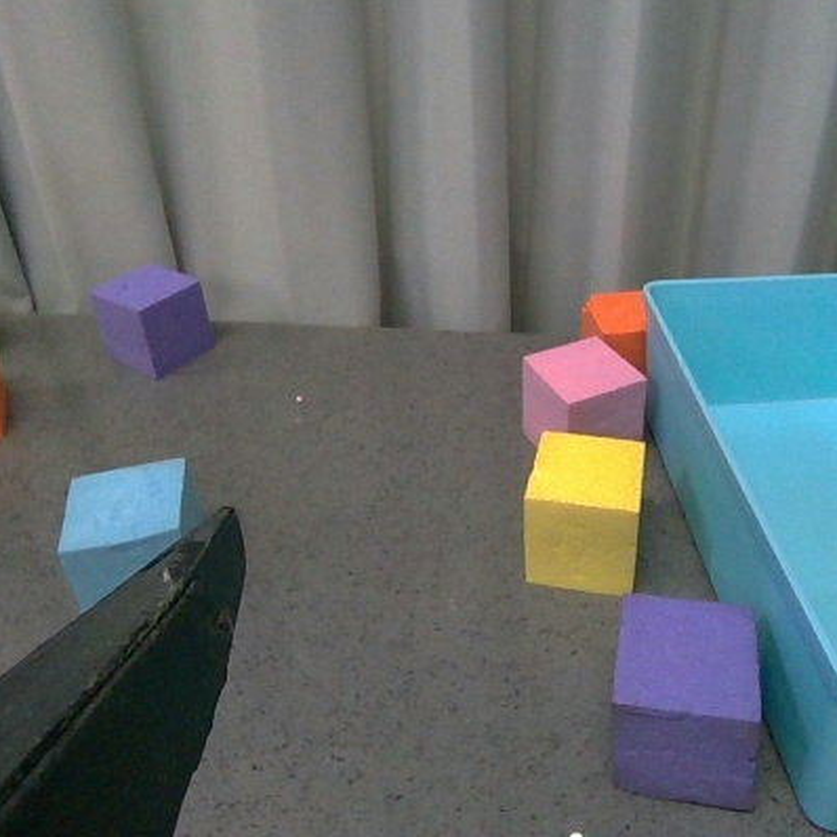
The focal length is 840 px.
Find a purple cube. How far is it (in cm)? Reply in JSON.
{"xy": [684, 680], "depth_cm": 33.6}
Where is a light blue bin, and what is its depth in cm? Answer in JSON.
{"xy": [829, 411], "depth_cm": 59.4}
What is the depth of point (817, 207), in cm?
65.1
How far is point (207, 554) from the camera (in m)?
0.088
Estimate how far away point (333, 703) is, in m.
0.396
